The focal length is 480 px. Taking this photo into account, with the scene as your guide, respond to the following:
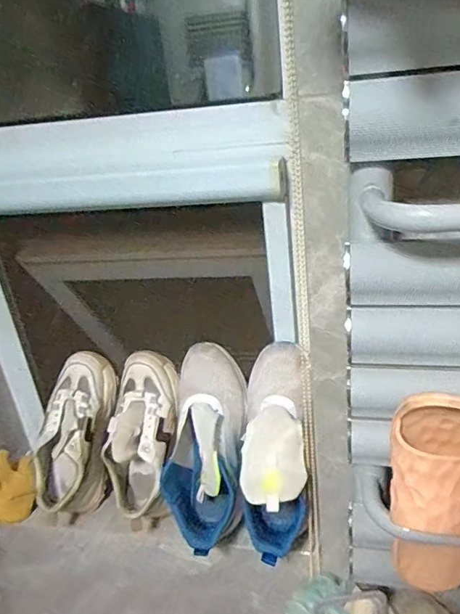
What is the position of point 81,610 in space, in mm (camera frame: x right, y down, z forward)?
(-289, 592, 956)

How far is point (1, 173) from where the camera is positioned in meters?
0.685

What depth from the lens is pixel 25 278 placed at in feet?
2.748

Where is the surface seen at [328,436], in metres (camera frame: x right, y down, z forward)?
(0.126, 0.165, 0.607)

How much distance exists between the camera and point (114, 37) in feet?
5.729

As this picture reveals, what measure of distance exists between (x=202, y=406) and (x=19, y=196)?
39.1cm

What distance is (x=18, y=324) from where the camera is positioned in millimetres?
859

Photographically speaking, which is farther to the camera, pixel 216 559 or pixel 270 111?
pixel 216 559

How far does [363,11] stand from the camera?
34.7 centimetres

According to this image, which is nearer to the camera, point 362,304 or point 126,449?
point 362,304

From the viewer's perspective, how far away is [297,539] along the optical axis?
2.395 ft

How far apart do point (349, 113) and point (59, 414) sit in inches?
24.58

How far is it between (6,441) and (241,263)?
0.526m

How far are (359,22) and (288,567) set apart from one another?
0.736m

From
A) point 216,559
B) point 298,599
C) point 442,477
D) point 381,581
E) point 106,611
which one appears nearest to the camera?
point 442,477

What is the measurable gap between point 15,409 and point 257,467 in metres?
0.493

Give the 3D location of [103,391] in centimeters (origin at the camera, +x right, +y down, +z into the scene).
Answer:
(-20.5, 13.8, 79.9)

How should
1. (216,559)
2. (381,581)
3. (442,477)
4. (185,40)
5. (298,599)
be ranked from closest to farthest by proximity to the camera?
(442,477)
(381,581)
(298,599)
(216,559)
(185,40)

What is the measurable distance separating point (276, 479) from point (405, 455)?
0.226 meters

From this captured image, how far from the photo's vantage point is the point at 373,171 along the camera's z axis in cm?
40.8

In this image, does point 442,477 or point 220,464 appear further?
point 220,464

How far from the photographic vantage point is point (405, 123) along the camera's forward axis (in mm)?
375

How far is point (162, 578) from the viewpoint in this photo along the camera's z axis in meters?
0.821
